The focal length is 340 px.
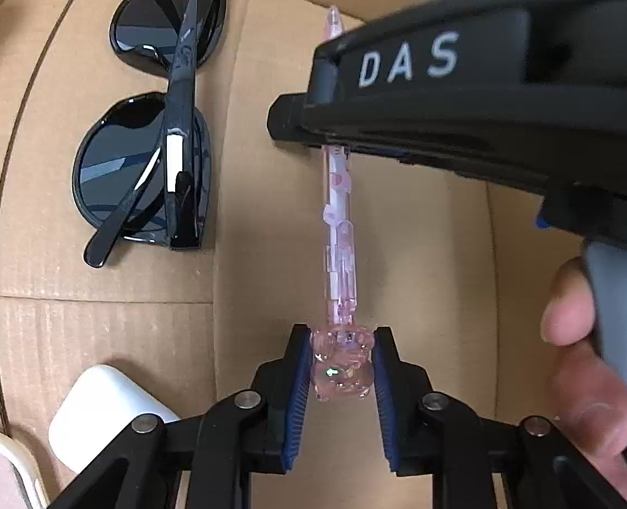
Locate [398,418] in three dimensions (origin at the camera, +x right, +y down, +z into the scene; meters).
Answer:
(0.020, 0.041, 0.075)

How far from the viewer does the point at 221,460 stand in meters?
0.059

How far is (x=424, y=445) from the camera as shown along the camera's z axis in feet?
0.219

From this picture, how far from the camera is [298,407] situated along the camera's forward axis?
8.8cm

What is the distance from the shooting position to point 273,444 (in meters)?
0.069

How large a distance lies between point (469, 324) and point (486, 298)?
0.020m

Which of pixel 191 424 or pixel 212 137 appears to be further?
pixel 212 137

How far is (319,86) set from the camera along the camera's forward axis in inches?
3.21

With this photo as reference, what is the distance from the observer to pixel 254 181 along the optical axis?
0.122 metres

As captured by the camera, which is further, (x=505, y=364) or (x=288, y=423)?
(x=505, y=364)

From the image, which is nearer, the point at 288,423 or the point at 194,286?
the point at 288,423

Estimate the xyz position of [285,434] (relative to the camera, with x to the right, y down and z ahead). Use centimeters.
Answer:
(-0.7, 4.3, 7.2)

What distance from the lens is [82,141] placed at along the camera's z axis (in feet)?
0.321

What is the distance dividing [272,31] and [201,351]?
13.9 centimetres

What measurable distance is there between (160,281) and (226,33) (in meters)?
0.108

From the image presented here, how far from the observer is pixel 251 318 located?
116 millimetres

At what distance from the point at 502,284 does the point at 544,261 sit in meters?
0.029

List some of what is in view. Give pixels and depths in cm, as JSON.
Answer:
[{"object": "white earbud case", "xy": [110, 415], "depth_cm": 8.9}, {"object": "bear-shaped end cap", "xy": [342, 362], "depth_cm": 10.9}]
